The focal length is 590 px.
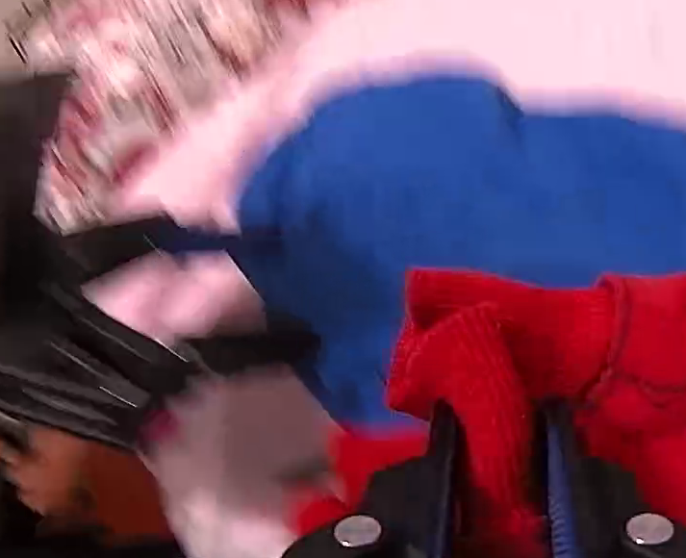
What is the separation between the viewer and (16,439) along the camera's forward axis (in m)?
0.238

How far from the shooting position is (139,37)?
583mm

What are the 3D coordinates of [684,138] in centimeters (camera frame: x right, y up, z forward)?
(14.1, 6.1, 21.4)

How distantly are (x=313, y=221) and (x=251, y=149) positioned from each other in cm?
22.0

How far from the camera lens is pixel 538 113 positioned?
0.861 ft

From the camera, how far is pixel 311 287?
0.269 metres

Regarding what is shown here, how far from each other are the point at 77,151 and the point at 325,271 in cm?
41.2

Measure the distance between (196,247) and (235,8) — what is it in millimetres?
392

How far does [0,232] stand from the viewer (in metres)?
0.181

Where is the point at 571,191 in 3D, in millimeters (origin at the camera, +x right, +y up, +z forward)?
(94, 37, 231)

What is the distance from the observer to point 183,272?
387 millimetres

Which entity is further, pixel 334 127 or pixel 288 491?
pixel 334 127

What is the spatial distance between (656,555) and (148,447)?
26.9 centimetres

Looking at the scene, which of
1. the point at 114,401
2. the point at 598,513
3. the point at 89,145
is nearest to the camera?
the point at 598,513

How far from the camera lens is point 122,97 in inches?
22.09

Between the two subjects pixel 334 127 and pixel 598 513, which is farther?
pixel 334 127

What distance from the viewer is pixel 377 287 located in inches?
9.87

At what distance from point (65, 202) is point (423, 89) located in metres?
0.422

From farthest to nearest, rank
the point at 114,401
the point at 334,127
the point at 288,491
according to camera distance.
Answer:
the point at 334,127
the point at 288,491
the point at 114,401

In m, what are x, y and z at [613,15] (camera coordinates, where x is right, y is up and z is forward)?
(0.181, 0.189, 0.356)

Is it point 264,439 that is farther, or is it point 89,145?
point 89,145

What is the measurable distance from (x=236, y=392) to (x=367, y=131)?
143 mm

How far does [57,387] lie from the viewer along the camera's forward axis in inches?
6.95
